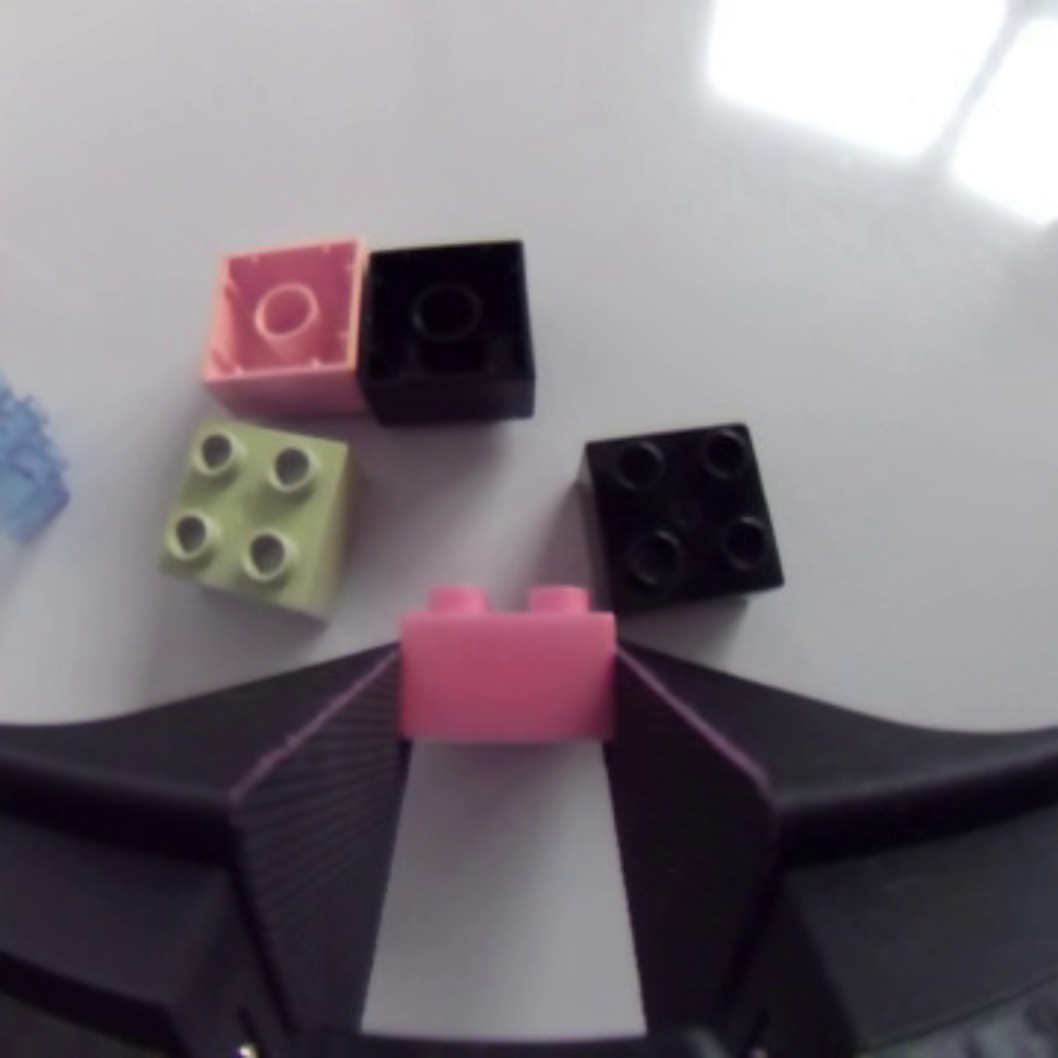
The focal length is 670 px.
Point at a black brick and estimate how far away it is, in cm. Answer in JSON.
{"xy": [683, 518], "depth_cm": 11.4}
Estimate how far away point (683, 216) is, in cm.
15.7
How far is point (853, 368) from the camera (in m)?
0.143
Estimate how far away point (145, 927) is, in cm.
3.2
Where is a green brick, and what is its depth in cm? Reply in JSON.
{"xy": [260, 512], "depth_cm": 11.5}
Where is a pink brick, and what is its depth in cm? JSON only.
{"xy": [506, 656], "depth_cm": 9.3}
